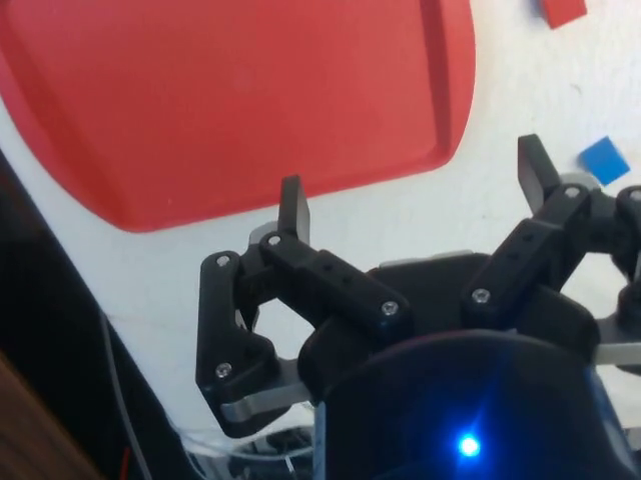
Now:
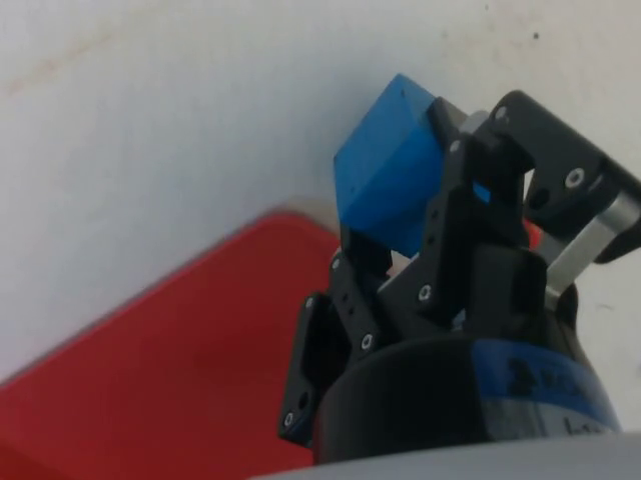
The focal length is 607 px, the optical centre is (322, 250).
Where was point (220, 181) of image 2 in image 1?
out of view
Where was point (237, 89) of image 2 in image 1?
out of view
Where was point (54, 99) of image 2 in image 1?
out of view
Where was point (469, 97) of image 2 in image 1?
out of view
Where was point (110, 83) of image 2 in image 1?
out of view
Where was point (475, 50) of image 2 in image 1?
out of view
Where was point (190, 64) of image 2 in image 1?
out of view
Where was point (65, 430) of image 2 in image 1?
[93, 53]
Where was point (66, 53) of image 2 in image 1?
out of view
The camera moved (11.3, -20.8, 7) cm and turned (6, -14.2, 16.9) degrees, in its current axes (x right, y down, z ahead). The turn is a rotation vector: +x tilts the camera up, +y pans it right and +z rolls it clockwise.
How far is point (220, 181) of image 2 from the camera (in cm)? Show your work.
Match in image 1: out of view, so can't triangulate
Depth ≈ 35.5 cm
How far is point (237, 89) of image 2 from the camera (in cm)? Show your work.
Match in image 1: out of view, so can't triangulate
Depth ≈ 32.0 cm
